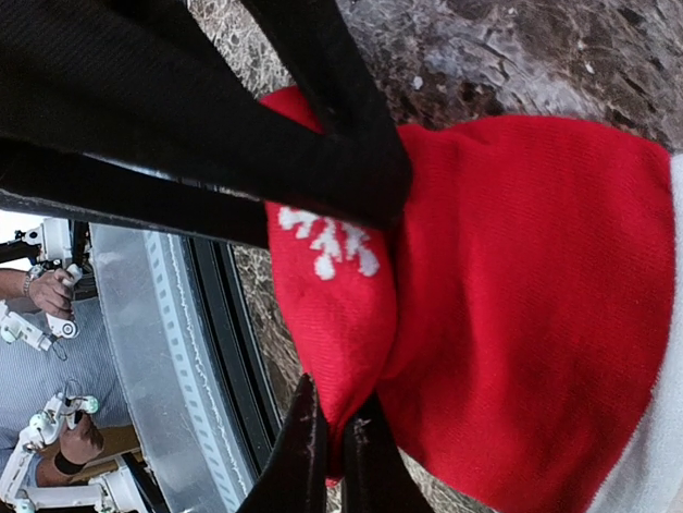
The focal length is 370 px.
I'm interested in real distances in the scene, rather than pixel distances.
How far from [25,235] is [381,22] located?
974mm

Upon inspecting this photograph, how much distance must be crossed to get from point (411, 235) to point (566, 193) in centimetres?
3.2

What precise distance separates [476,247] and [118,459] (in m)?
1.005

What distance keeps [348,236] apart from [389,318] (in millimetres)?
17

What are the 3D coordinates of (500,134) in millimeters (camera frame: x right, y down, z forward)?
(31, -23, 65)

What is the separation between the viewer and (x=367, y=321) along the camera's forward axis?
67 millimetres

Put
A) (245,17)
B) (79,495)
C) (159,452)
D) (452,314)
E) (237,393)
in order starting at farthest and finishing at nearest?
(79,495) > (159,452) > (237,393) > (245,17) > (452,314)

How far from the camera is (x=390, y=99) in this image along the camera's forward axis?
0.285 feet

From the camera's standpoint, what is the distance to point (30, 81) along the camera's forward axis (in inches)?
0.89

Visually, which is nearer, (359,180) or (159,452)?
(359,180)

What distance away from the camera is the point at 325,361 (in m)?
0.068

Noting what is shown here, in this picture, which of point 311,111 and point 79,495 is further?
point 79,495

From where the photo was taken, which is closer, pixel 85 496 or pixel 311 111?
pixel 311 111

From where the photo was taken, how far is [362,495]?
1.71 inches

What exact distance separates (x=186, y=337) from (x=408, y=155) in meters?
0.185

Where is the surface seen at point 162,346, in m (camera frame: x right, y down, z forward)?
(-0.134, 0.068, 0.253)

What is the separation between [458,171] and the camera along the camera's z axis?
7.2 centimetres

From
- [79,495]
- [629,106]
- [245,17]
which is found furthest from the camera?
[79,495]

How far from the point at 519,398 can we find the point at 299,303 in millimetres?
49

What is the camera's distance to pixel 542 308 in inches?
2.49

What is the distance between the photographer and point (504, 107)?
0.067 m

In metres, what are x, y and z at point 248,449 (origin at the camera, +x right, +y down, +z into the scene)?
(-0.051, 0.106, 0.182)

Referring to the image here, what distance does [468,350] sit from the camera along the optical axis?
0.245ft
